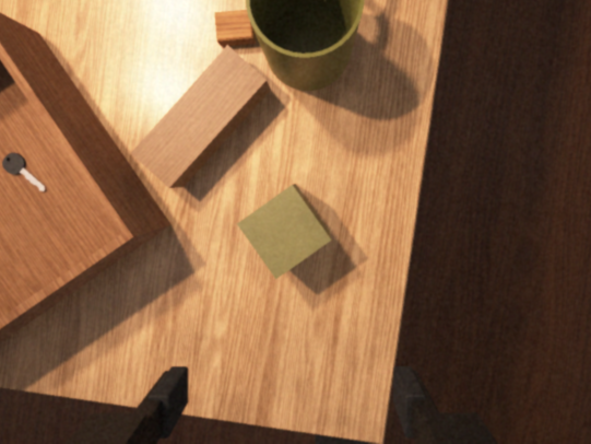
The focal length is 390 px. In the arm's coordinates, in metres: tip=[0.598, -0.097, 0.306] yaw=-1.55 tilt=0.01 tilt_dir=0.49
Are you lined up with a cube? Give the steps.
Cube: pixel (285, 231)
Where the gripper would land: (305, 263)
Offset right in the image ≈ -0.015 m
Offset up in the image ≈ 0.041 m
Image right, in the arm's axes = (cos(yaw), sin(yaw)) = (cos(-1.55), sin(-1.55)) = (0.021, -1.000)
Image up, in the arm's axes = (-sin(yaw), cos(yaw)) = (1.000, 0.021)
Move = offset right × image right + offset up × image up = -0.015 × (0.021, -1.000) + 0.041 × (1.000, 0.021) = (0.041, 0.016) m
New position = tip + move = (0.598, -0.097) + (0.041, 0.016) = (0.639, -0.081) m
Distance to move = √(0.041² + 0.016²) = 0.044 m
Lined up (within 0.02 m)? 0.044 ≥ 0.02, so no
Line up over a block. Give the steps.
Block: pixel (202, 119)
Where the gripper would land: (305, 263)
Offset right in the image ≈ -0.093 m
Offset up in the image ≈ 0.142 m
Image right, in the arm's axes = (cos(yaw), sin(yaw)) = (cos(-1.55), sin(-1.55)) = (0.021, -1.000)
Image up, in the arm's axes = (-sin(yaw), cos(yaw)) = (1.000, 0.021)
Move = offset right × image right + offset up × image up = -0.093 × (0.021, -1.000) + 0.142 × (1.000, 0.021) = (0.140, 0.096) m
New position = tip + move = (0.598, -0.097) + (0.140, 0.096) = (0.738, -0.001) m
Distance to move = √(0.140² + 0.096²) = 0.170 m
Lined up already (within 0.02 m)? 0.170 ≥ 0.02, so no
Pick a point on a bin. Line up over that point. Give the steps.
Bin: pixel (12, 208)
Where the gripper would land: (305, 263)
Offset right in the image ≈ -0.299 m
Offset up in the image ≈ 0.058 m
Image right, in the arm's axes = (cos(yaw), sin(yaw)) = (cos(-1.55), sin(-1.55)) = (0.021, -1.000)
Image up, in the arm's axes = (-sin(yaw), cos(yaw)) = (1.000, 0.021)
Move = offset right × image right + offset up × image up = -0.299 × (0.021, -1.000) + 0.058 × (1.000, 0.021) = (0.052, 0.300) m
New position = tip + move = (0.598, -0.097) + (0.052, 0.300) = (0.650, 0.203) m
Distance to move = √(0.052² + 0.300²) = 0.304 m
Lined up already (within 0.02 m)? 0.304 ≥ 0.02, so no
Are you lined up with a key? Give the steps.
Key: pixel (19, 167)
Where the gripper would land: (305, 263)
Offset right in the image ≈ -0.288 m
Offset up in the image ≈ 0.100 m
Image right, in the arm's axes = (cos(yaw), sin(yaw)) = (cos(-1.55), sin(-1.55)) = (0.021, -1.000)
Image up, in the arm's axes = (-sin(yaw), cos(yaw)) = (1.000, 0.021)
Move = offset right × image right + offset up × image up = -0.288 × (0.021, -1.000) + 0.100 × (1.000, 0.021) = (0.094, 0.290) m
New position = tip + move = (0.598, -0.097) + (0.094, 0.290) = (0.692, 0.193) m
Distance to move = √(0.094² + 0.290²) = 0.305 m
Lined up (within 0.02 m)? 0.305 ≥ 0.02, so no
